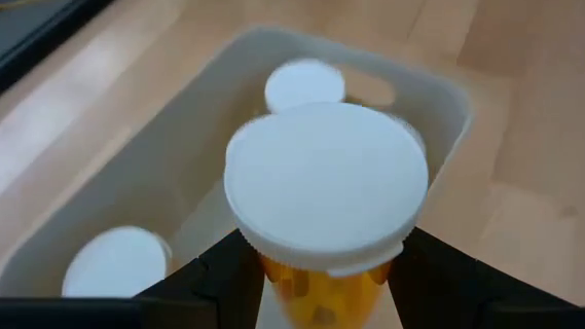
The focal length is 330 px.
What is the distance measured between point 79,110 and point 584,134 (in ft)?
1.35

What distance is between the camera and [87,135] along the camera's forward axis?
0.917 ft

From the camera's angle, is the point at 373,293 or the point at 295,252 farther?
the point at 373,293

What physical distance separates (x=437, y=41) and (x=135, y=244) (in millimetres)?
303

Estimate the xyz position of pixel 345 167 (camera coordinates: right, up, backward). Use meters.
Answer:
(0.012, -0.001, -0.075)

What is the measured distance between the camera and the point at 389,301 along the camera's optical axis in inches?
7.73

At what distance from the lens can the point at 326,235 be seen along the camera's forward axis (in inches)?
2.62

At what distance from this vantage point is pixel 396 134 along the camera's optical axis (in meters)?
0.08

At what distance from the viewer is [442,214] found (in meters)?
0.23

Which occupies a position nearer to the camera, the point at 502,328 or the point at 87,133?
the point at 502,328

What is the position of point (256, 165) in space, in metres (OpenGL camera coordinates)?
(-0.008, 0.000, -0.077)

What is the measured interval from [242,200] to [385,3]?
34.5 cm

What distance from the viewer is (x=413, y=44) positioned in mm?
312

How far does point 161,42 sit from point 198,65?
59mm

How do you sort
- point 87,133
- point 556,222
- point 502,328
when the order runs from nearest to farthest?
point 502,328 < point 556,222 < point 87,133

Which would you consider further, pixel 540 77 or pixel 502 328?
pixel 540 77

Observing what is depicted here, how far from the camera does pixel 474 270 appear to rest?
0.221 ft

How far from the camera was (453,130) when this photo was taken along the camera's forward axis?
0.26 m

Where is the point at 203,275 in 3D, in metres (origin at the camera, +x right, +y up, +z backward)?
(-0.018, -0.022, -0.065)

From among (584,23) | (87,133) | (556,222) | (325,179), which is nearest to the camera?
(325,179)

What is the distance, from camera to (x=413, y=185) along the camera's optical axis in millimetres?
71

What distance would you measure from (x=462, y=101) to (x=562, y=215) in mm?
107

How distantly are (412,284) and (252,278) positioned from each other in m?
0.04
